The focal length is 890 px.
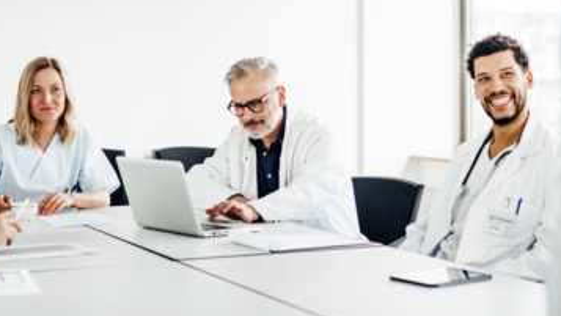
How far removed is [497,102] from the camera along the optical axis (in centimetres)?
327

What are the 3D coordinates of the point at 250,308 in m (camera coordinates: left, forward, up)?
(0.07, 1.98, -0.34)

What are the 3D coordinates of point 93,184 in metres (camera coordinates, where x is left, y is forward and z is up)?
(0.92, 4.34, -0.13)

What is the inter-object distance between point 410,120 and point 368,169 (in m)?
0.48

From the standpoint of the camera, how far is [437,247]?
3.36 metres

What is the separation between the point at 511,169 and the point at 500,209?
18 centimetres

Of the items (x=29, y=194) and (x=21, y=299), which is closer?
(x=21, y=299)

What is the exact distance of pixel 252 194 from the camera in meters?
4.06

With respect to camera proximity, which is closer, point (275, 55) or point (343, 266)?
point (343, 266)

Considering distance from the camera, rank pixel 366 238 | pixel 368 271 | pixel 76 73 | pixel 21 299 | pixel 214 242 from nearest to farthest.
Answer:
pixel 21 299, pixel 368 271, pixel 214 242, pixel 366 238, pixel 76 73

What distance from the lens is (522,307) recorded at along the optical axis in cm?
205

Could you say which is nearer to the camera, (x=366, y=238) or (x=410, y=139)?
(x=366, y=238)

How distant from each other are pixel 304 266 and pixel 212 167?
5.78 feet

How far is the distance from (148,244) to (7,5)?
2.75 meters

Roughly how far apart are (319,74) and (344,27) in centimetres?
38

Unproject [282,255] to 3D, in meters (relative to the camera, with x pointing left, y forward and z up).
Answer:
(0.00, 2.76, -0.30)

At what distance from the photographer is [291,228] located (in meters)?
3.36

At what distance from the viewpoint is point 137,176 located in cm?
325

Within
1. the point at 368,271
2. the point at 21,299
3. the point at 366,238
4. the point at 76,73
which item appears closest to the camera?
the point at 21,299

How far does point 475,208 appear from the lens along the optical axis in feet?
10.4

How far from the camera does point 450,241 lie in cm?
332

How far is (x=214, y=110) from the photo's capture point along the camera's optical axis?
568 cm

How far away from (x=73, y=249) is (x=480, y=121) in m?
4.16
